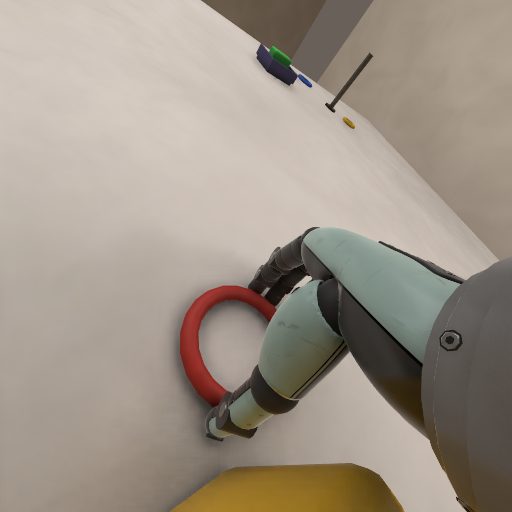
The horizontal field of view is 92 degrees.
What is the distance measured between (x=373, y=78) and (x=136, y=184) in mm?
2889

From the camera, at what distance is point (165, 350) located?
15.2cm

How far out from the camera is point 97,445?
113 mm

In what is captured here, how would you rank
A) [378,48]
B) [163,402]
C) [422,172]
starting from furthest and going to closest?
[378,48] → [422,172] → [163,402]

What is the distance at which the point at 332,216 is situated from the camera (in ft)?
1.358

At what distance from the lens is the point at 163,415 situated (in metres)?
0.133

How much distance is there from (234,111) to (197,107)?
0.095 metres

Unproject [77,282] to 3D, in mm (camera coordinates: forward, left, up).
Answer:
(147, 106, -16)

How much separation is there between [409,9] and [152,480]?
3207 millimetres

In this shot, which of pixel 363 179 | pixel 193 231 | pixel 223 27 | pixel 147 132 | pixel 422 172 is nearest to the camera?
pixel 193 231

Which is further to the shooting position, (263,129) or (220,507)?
(263,129)

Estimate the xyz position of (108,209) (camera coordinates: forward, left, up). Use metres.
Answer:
(0.187, 0.111, 0.035)

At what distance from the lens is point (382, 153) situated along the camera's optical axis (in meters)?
1.179

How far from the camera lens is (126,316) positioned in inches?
5.95

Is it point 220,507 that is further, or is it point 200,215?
point 200,215

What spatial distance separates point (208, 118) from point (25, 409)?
379mm

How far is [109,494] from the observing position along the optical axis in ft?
0.350

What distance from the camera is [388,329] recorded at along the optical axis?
6.1cm

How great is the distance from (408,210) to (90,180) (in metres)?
0.834

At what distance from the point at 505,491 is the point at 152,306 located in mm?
165

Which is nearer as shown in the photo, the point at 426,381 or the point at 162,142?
the point at 426,381

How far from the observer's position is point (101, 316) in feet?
0.472

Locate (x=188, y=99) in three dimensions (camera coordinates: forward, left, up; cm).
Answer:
(37.0, 10.1, 23.4)
